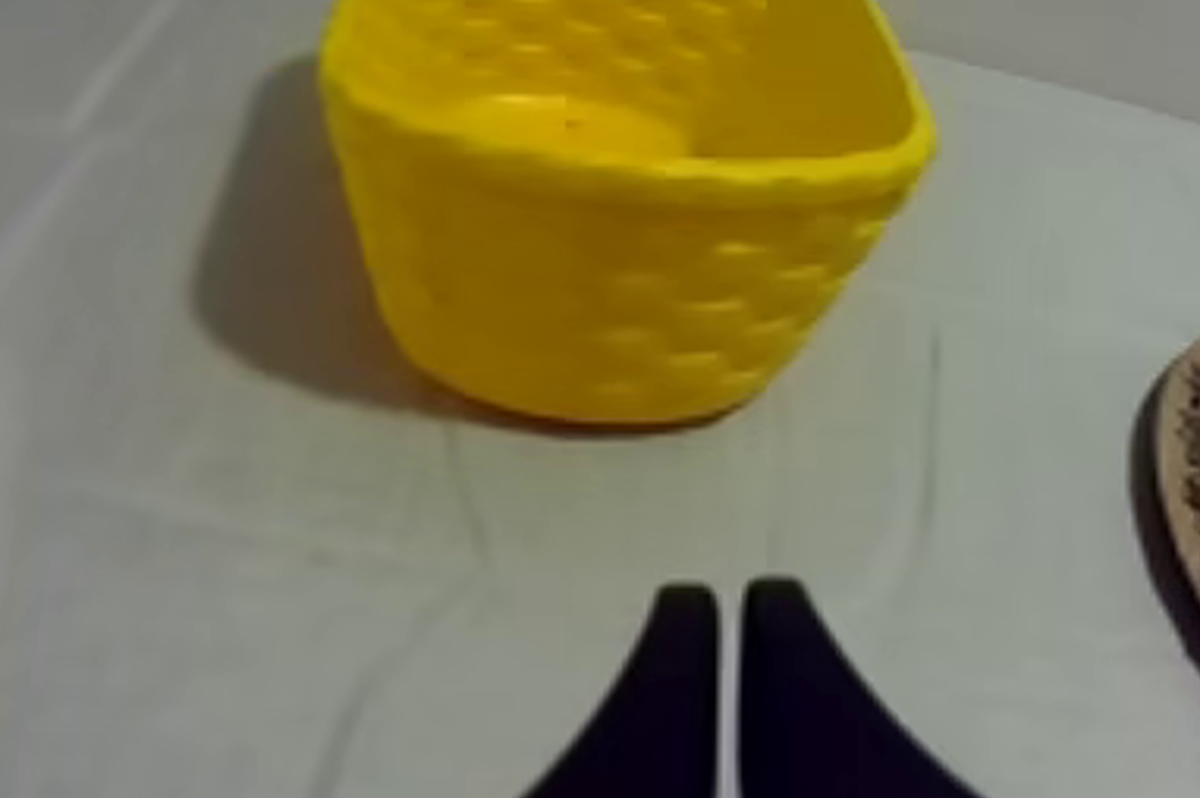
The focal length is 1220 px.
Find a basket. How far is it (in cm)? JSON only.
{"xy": [610, 64], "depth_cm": 53.3}
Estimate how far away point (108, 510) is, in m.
0.328
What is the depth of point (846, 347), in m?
0.474
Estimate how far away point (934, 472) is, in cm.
42.8
